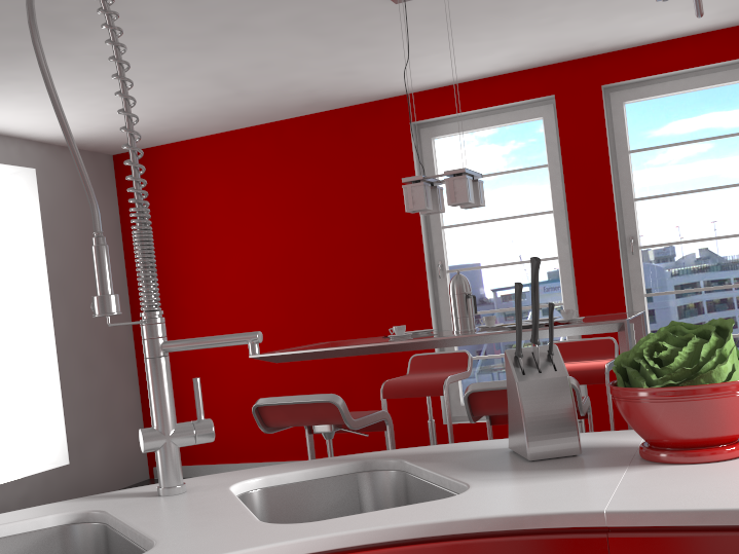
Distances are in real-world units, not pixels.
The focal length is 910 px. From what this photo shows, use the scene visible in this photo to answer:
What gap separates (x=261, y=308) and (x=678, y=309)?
2.95 m

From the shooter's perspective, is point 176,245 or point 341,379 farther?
point 176,245

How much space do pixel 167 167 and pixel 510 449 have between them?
233 inches

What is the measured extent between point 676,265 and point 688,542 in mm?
5043

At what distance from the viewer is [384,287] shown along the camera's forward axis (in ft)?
21.1

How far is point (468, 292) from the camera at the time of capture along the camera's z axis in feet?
13.7

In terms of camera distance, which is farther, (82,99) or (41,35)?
(82,99)

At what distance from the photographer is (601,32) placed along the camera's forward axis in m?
5.39

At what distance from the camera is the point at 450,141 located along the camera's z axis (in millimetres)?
6384

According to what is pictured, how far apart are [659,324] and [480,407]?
305 cm

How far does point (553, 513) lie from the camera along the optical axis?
1119mm

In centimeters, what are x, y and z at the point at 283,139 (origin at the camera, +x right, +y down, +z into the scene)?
(-63, -101, 673)

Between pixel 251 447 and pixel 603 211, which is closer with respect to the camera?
pixel 603 211

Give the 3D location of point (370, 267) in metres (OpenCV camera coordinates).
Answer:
(0.01, -0.06, 6.48)

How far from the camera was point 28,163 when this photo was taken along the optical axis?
6386mm

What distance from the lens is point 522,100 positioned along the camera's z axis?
607cm

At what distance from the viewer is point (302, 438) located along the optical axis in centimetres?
669

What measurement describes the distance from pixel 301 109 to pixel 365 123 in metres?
0.46

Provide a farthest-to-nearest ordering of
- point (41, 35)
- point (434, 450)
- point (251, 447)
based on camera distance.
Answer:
point (251, 447), point (41, 35), point (434, 450)

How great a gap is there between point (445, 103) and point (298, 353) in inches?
109

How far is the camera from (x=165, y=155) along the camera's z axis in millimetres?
7102

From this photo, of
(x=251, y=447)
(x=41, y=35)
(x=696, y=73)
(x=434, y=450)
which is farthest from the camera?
(x=251, y=447)

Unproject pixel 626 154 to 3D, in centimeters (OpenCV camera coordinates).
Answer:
(165, -79, 593)
